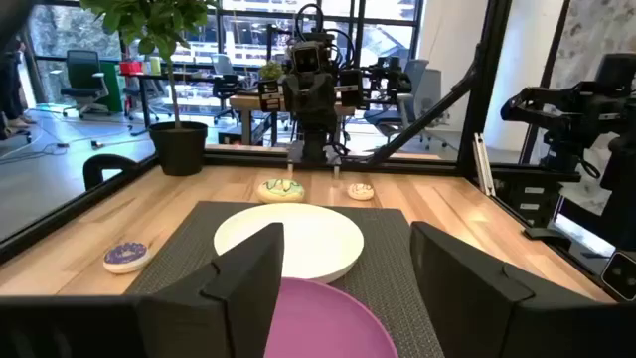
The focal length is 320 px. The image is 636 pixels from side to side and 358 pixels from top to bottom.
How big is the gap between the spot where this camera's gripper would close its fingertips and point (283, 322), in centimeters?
23.0

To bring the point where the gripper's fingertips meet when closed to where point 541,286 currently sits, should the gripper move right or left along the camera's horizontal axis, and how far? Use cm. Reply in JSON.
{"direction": "right", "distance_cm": 3.3}

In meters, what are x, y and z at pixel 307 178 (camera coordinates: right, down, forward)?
(-0.028, -0.009, 0.709)

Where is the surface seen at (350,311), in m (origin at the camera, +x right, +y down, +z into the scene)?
(0.028, 0.123, 0.306)

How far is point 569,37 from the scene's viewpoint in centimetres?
247.8

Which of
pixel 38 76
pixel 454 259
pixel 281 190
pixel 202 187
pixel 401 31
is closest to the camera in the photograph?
pixel 454 259

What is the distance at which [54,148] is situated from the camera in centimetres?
340.1

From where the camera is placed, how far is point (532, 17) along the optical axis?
3257mm

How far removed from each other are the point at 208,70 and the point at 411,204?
3.735 m

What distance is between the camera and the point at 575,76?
7.868ft

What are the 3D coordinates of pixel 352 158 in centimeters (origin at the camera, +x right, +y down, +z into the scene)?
(7.7, -5.8, 78.4)

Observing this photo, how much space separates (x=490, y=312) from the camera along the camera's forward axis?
2.48 inches

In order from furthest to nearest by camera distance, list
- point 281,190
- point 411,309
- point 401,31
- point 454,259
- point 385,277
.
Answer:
point 401,31
point 281,190
point 385,277
point 411,309
point 454,259

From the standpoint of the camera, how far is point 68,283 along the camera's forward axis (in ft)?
1.143

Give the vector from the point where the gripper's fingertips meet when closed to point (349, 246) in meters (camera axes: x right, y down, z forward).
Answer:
(0.029, 0.067, 0.325)

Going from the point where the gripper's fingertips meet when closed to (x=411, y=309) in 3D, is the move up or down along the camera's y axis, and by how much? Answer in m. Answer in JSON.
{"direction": "down", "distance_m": 0.117}

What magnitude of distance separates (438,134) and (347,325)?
4516 mm

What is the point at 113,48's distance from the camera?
4110 millimetres

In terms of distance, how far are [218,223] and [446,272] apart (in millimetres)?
459

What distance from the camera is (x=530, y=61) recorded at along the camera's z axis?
3.291 meters

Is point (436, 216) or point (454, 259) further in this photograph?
point (436, 216)

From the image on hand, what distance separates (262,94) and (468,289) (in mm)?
564

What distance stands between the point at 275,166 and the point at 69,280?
0.471 m

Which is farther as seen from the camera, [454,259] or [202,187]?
[202,187]

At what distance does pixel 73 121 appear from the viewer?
14.289ft

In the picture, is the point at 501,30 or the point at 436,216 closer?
the point at 436,216

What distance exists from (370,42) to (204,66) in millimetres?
1952
